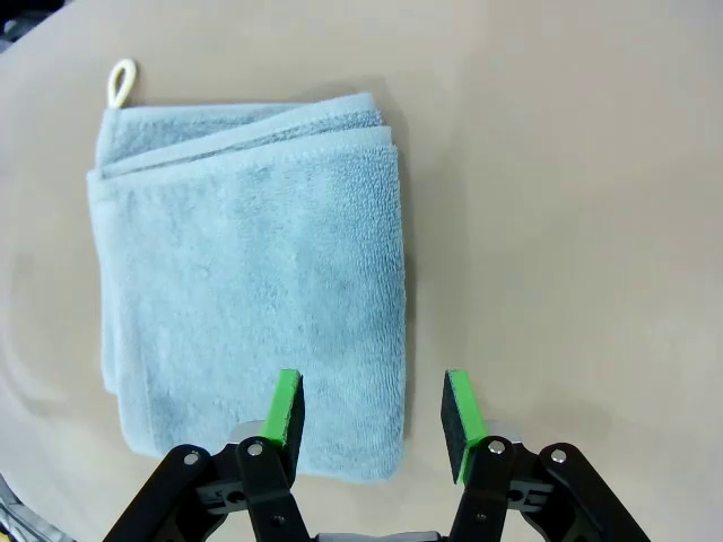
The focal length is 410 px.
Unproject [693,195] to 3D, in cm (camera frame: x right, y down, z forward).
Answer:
(14.8, -3.8, 13.8)

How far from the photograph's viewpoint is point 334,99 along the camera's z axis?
0.517ft

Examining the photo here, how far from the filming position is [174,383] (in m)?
0.228

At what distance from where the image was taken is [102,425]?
0.907ft

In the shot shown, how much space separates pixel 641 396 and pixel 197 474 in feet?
0.655

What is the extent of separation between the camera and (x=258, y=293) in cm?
19.5

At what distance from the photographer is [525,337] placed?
175mm

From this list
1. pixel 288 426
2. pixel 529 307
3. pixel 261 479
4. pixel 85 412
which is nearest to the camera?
pixel 261 479

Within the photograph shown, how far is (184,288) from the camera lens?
21.0 centimetres

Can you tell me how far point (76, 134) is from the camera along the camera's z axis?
0.203 meters

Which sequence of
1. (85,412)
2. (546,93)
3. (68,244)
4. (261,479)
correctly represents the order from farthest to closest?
(85,412)
(68,244)
(546,93)
(261,479)

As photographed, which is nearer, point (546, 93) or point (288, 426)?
point (288, 426)

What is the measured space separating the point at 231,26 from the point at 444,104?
0.110 m

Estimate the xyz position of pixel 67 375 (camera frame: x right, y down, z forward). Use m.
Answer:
(-0.246, 0.079, 0.271)

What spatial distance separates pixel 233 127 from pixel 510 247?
13.8 centimetres

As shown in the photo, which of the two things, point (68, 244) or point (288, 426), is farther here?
point (68, 244)

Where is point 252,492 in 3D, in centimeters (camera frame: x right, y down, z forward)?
(-2.6, 5.0, 8.5)

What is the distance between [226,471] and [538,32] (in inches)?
7.59

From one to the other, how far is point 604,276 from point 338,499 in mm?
199

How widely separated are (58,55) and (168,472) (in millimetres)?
276

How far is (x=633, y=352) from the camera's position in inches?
6.46

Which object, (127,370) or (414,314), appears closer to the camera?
(414,314)

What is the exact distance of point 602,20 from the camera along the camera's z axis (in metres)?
0.128
